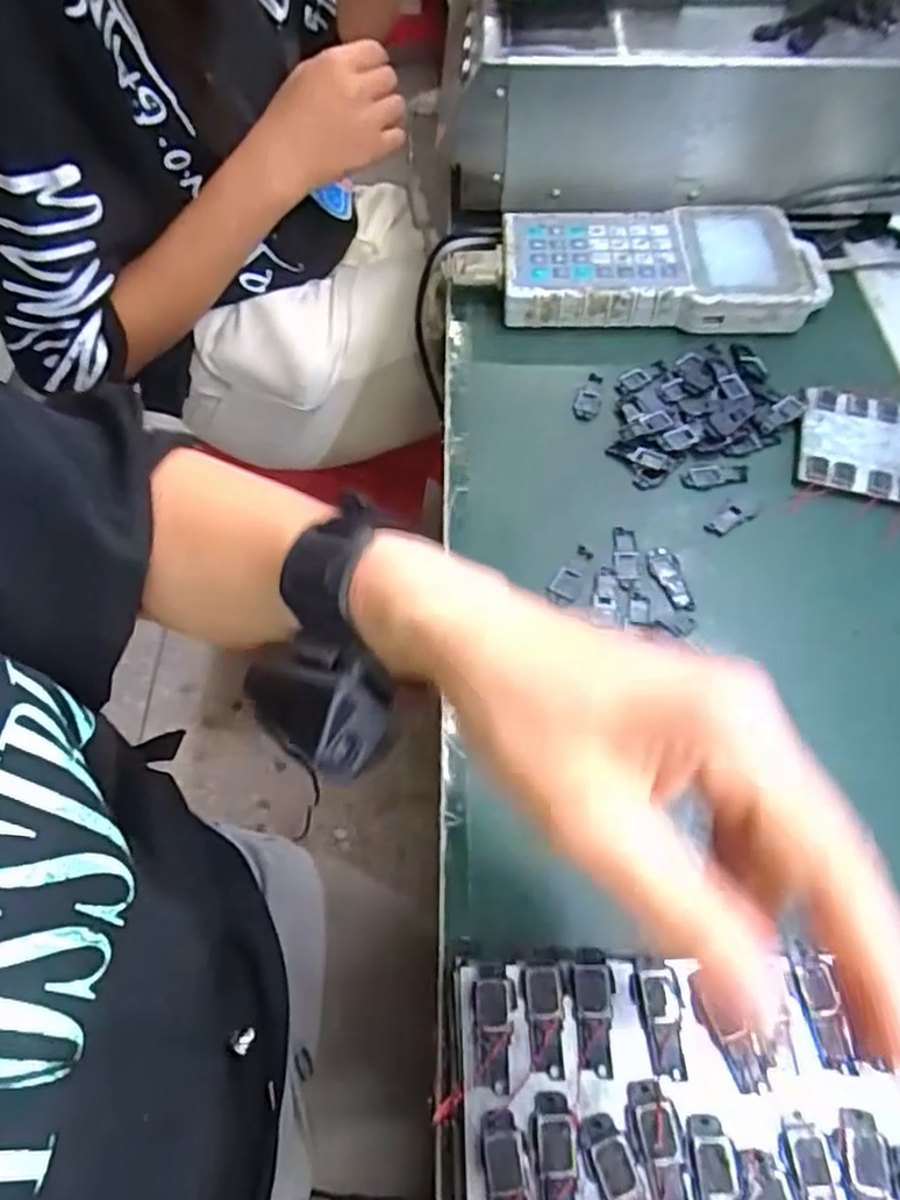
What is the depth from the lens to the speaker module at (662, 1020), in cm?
25.5
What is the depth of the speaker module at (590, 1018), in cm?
25.6
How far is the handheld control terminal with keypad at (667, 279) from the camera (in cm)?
50.7
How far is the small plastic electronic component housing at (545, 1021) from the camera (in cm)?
25.6
